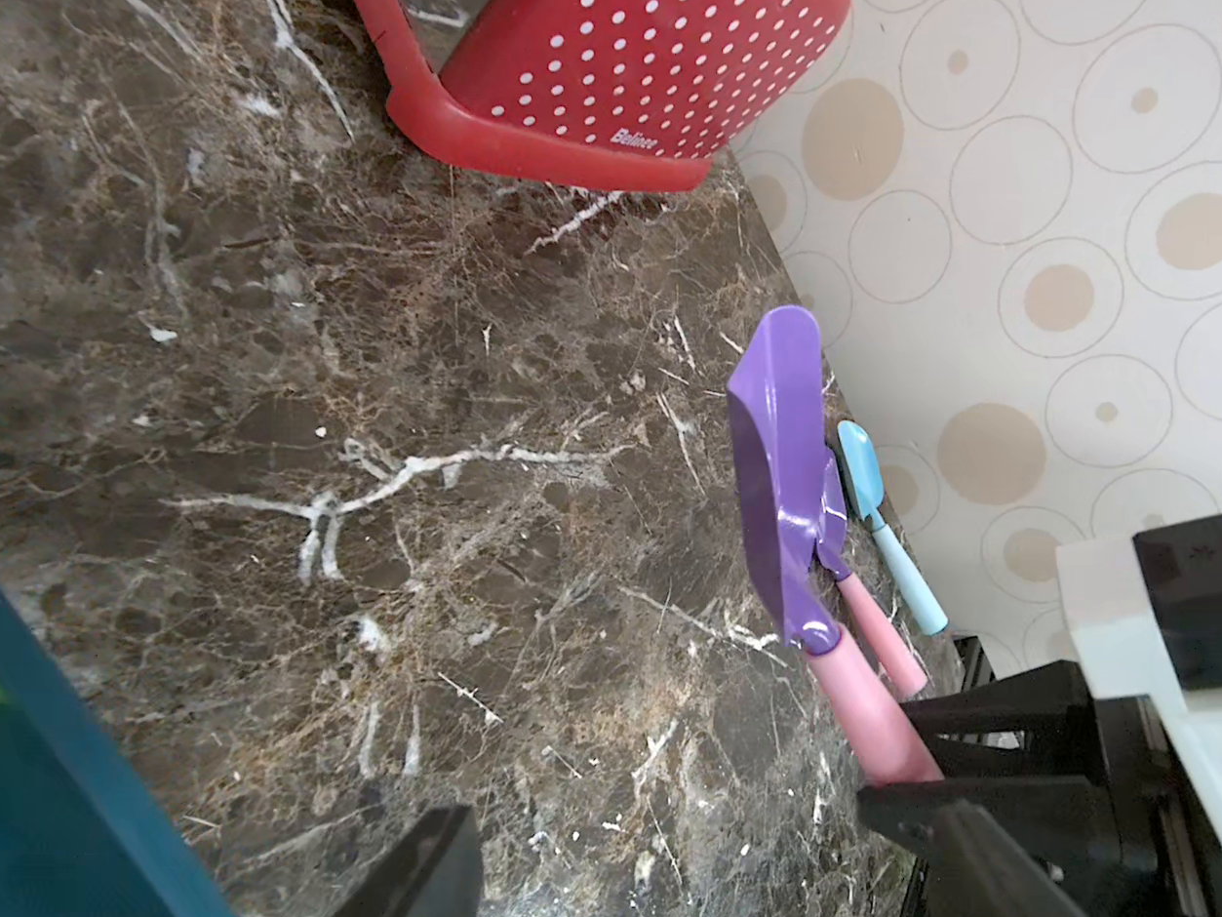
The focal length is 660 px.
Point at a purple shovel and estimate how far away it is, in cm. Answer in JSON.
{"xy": [778, 416], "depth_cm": 19.7}
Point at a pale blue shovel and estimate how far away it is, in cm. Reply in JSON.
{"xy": [862, 481], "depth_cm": 60.8}
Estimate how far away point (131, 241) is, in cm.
22.9
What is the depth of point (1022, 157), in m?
0.608
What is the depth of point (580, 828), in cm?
29.0
